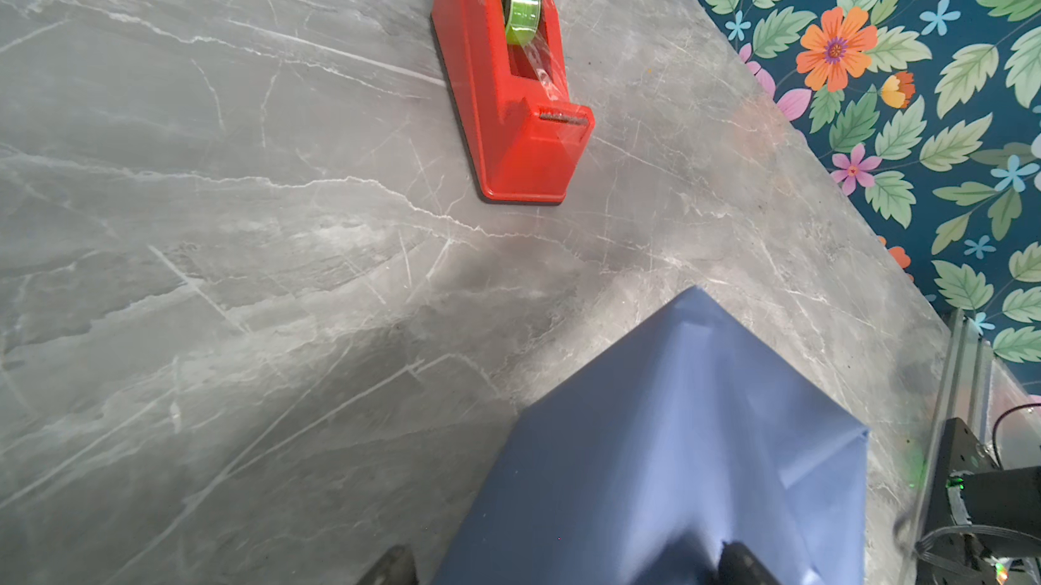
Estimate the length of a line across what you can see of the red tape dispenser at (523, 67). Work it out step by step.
Physical span ≈ 7.5 cm
Opposite edges: (451, 88), (563, 56)
Span in pixels = √((563 − 451)² + (88 − 56)²) = 116 px
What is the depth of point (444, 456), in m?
0.204
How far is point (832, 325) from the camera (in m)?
0.417
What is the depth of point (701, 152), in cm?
42.4
